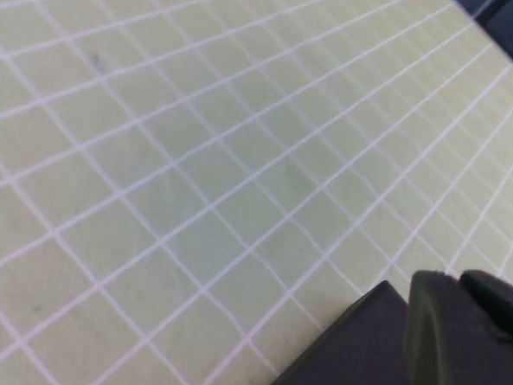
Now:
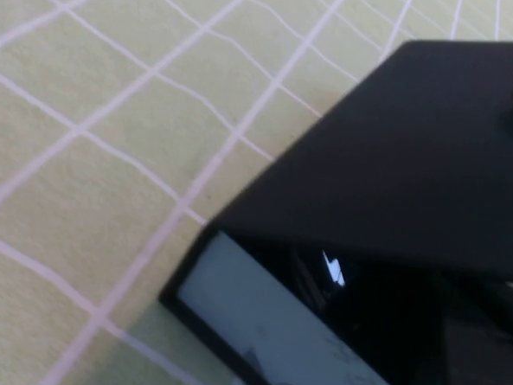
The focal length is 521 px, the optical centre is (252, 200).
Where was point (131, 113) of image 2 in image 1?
[183, 320]
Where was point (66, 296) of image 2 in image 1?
out of view
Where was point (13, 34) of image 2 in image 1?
[126, 261]
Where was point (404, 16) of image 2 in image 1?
[422, 219]
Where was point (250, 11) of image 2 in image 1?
[287, 227]
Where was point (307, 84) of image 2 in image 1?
[314, 291]
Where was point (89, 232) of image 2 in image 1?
out of view
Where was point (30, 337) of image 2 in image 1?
out of view
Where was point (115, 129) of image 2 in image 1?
[170, 333]
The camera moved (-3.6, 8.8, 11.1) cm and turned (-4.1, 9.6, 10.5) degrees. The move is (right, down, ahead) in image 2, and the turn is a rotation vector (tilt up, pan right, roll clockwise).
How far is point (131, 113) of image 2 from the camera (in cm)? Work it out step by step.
Same point in image 1: (183, 320)
Lens distortion: small
With the camera's turn undone = (183, 320) rotated by (4.1, -9.6, -10.5) degrees = (114, 304)
Parallax in y = 304 - 113 = 191 px
Pixels from centre = 304 - 200 = 104 px
Depth = (focal length · move down - pixels from centre · move ahead) / parallax = (521 · 8.8 - 104 · 11.1) / 191 = (4584.8 - 1154.4) / 191 = 3430.4 / 191 = 18.0 cm
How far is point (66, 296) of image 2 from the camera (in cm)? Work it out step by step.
Same point in image 1: out of view, so can't triangulate
Estimated depth ≈ 13.2 cm
